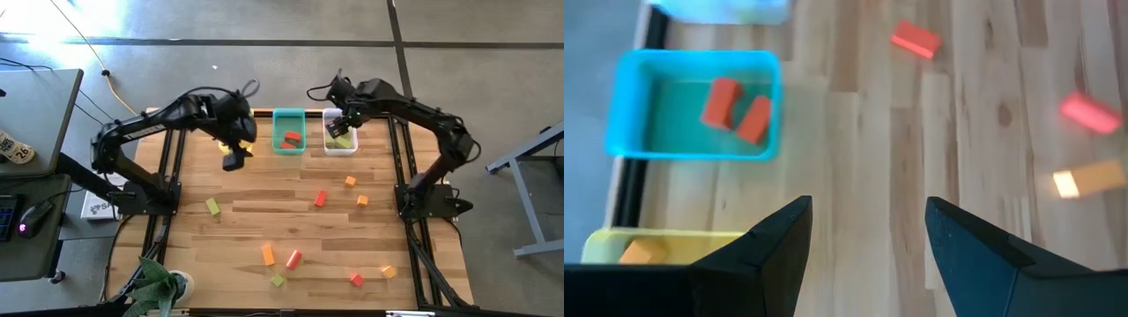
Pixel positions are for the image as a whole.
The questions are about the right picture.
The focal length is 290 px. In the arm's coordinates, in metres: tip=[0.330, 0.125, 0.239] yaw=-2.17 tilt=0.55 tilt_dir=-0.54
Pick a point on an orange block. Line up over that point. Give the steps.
Orange block: pixel (643, 251)
Going straight down, the gripper lands at: (865, 217)
Offset right in the image ≈ -0.253 m
Offset up in the image ≈ -0.038 m
Image right, in the arm's axes = (cos(yaw), sin(yaw)) = (cos(-2.17), sin(-2.17)) = (-0.564, -0.826)
Image up, in the arm's axes = (-sin(yaw), cos(yaw)) = (0.826, -0.564)
Move = offset right × image right + offset up × image up = -0.253 × (-0.564, -0.826) + (-0.038) × (0.826, -0.564) = (0.111, 0.230) m
New position = tip + move = (0.330, 0.125) + (0.111, 0.230) = (0.441, 0.355) m
Length of the move = √(0.111² + 0.230²) = 0.255 m
Lined up before moving (within 0.02 m)? 0.255 ≥ 0.02, so no
